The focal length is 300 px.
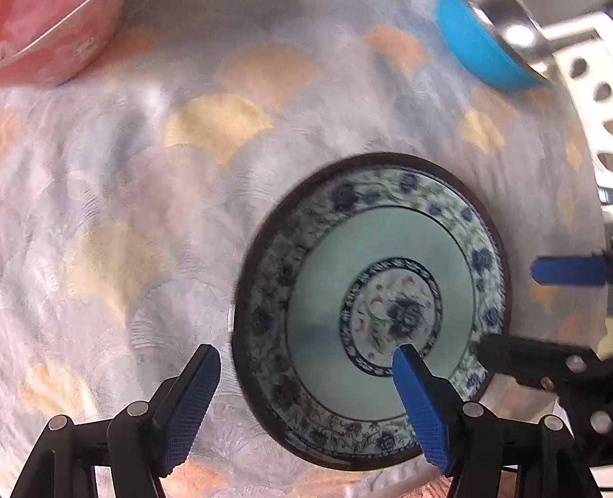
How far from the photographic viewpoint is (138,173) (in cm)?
13.6

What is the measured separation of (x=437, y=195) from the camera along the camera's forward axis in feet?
0.490

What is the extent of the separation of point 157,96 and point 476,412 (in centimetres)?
20.2

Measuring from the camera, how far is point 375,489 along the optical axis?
15.2cm

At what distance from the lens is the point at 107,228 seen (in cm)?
12.9

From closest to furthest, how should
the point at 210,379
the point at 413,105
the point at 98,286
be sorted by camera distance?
1. the point at 210,379
2. the point at 98,286
3. the point at 413,105

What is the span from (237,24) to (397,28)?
0.118 m

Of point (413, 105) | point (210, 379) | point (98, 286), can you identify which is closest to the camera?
point (210, 379)

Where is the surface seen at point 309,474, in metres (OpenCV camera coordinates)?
(0.002, 0.137, 0.146)

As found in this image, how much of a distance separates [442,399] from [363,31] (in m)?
0.220

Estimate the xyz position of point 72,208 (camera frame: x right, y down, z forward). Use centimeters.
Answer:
(-12.4, -2.4, 12.4)

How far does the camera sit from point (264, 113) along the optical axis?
15.4 centimetres

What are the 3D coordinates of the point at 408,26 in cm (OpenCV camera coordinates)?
(8.0, -18.0, 18.1)

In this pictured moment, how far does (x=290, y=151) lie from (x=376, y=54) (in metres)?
0.101

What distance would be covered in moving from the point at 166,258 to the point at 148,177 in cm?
4.4

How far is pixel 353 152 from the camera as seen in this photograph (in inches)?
6.25

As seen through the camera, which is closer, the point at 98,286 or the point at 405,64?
the point at 98,286

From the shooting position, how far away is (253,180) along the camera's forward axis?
0.484 ft

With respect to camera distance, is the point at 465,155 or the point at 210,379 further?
the point at 465,155

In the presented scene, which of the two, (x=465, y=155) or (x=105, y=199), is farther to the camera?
(x=465, y=155)

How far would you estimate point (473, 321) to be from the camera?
0.529 ft

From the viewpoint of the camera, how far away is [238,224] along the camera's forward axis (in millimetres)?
144

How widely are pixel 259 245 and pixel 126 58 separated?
0.158 meters
